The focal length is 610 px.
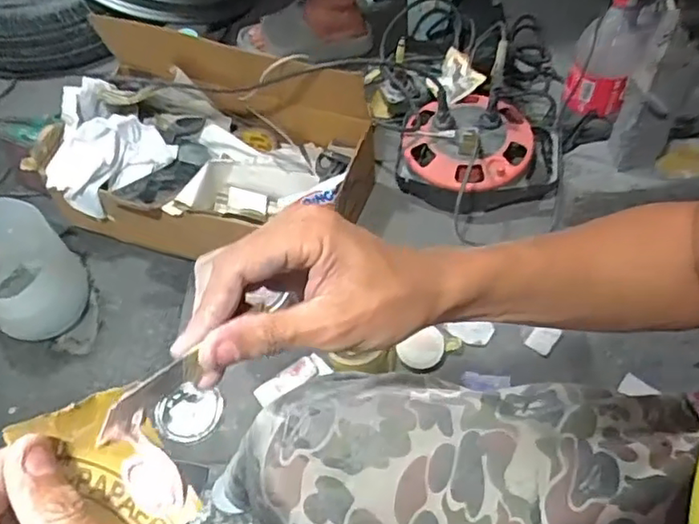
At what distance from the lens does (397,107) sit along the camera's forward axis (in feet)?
3.52

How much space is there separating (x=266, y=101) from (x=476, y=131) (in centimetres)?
32.3

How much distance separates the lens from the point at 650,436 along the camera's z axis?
1.422ft

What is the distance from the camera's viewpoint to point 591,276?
36.6cm

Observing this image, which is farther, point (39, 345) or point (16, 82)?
point (16, 82)

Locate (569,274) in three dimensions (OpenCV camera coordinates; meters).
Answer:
(0.129, 0.007, 0.361)

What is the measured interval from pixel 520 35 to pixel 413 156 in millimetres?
381

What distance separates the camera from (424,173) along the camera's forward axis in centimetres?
95.4

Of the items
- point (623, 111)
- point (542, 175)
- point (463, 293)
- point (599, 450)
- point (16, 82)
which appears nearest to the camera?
point (463, 293)

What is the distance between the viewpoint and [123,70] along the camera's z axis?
1.06 m

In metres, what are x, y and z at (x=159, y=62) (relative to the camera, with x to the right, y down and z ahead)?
(-0.308, -0.323, 0.982)

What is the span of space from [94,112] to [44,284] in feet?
0.98

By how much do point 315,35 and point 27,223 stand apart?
2.067 feet

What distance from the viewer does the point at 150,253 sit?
1.00m

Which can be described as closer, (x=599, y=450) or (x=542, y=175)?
(x=599, y=450)

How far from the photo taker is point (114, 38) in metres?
0.97

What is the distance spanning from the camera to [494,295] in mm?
354

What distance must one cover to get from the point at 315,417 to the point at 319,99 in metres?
0.64

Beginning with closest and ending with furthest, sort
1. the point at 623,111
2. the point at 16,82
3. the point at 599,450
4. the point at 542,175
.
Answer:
the point at 599,450, the point at 623,111, the point at 542,175, the point at 16,82

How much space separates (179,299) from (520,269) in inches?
28.19

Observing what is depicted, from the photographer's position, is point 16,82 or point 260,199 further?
point 16,82

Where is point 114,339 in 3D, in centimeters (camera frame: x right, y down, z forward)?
(-35.7, 11.7, 91.9)

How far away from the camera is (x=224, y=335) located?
0.28 meters
